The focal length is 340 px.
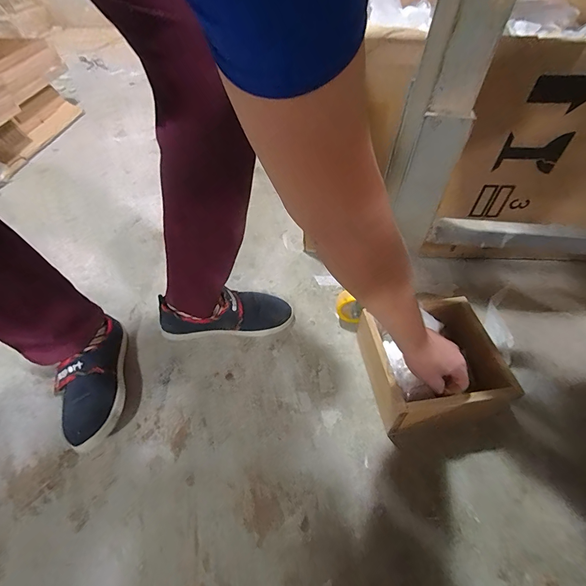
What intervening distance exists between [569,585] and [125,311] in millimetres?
796

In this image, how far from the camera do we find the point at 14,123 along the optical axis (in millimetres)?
1136

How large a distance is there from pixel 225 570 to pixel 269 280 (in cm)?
49.6

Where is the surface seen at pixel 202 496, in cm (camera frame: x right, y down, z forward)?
(-12.6, 28.2, 47.3)

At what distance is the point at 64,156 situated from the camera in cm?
114.8

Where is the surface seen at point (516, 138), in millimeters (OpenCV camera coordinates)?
(367, -254, 559)

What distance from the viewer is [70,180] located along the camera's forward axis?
104.0 centimetres

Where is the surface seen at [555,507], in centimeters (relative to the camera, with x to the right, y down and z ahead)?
(35.7, 29.2, 46.3)

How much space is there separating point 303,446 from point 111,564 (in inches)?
11.07

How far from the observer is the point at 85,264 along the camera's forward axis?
78.1 cm

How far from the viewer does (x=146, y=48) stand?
37.0 cm

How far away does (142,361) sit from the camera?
618 mm

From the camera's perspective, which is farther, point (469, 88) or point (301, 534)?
point (301, 534)

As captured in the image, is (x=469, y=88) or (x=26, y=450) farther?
(x=26, y=450)

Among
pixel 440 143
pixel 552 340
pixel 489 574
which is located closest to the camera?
pixel 440 143

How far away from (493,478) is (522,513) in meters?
0.05

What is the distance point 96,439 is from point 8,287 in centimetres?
23.9

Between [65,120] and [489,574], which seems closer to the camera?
[489,574]

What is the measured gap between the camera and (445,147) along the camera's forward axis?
0.37 meters

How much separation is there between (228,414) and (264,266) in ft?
1.13

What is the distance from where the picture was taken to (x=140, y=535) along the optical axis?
444 millimetres

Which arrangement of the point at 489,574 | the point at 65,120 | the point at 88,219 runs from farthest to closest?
1. the point at 65,120
2. the point at 88,219
3. the point at 489,574

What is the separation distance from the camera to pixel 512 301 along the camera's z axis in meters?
0.69
